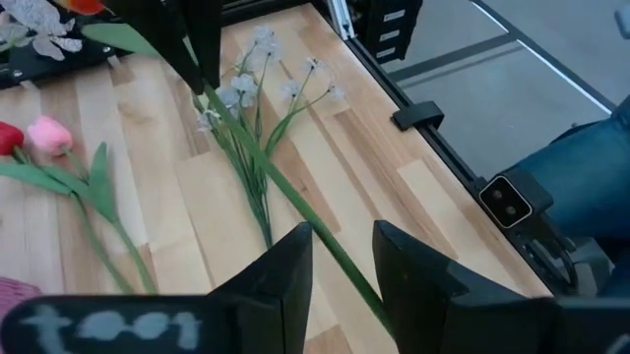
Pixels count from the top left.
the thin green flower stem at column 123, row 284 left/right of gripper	Left.
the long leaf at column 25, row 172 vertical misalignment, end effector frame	Down: 5.0 centimetres.
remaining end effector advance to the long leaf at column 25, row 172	21.5 centimetres.
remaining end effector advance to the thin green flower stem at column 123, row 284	14.2 centimetres.
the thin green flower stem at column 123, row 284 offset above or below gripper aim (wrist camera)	Down: 13.4 centimetres.
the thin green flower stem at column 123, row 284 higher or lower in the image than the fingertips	Lower.
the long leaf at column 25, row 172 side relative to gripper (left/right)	Left.
